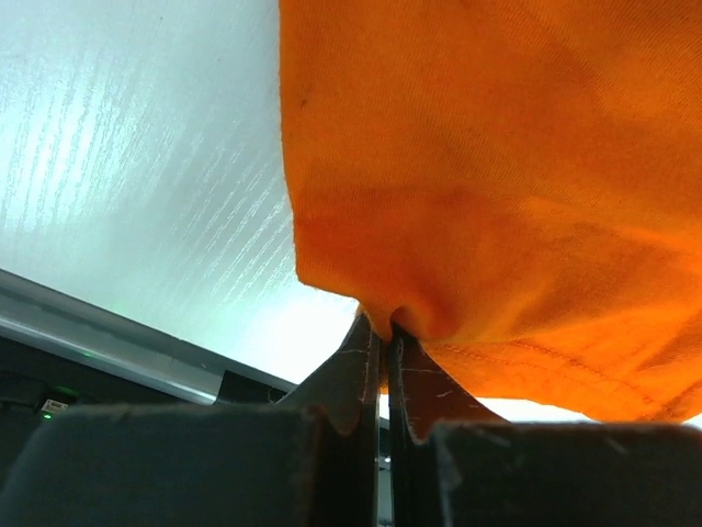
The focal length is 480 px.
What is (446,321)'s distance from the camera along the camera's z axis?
0.14 m

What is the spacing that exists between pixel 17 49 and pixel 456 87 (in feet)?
0.31

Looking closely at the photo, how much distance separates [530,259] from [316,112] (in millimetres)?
69

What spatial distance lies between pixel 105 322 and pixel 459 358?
0.12 m

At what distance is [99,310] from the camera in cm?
16.3

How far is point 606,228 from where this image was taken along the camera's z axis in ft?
0.40

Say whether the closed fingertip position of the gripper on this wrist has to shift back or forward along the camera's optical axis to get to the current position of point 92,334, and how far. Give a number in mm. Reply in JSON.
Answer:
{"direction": "forward", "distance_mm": 23}

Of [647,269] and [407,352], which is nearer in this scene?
[407,352]

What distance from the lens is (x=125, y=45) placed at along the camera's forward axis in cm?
10.1

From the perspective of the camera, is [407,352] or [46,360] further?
[46,360]

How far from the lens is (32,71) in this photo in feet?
0.35

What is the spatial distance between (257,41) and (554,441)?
0.306 feet

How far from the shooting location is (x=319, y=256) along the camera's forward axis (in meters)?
0.13

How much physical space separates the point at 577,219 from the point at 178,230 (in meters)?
0.11

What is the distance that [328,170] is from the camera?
11.5 cm

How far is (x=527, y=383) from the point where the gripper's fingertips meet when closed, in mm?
57

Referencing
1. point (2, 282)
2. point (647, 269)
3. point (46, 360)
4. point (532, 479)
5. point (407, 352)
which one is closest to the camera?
point (532, 479)

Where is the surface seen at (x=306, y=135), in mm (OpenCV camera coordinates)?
(-10, -29, 110)

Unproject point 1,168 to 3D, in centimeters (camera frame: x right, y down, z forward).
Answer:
(-8.9, -2.4, 12.6)

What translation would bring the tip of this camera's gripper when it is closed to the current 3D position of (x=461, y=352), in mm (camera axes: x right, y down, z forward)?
(25, 9, 1)

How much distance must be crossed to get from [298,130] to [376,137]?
18 mm

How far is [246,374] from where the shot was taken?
18.4 cm

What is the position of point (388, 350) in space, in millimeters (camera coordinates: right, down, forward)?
(9, 20, 109)

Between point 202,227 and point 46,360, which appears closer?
point 202,227

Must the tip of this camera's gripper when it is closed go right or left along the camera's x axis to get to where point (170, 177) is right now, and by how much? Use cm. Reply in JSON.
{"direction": "left", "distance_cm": 5.6}

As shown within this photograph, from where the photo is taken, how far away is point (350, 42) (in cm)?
9.7

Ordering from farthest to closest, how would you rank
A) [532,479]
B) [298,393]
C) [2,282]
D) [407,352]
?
[2,282]
[407,352]
[298,393]
[532,479]
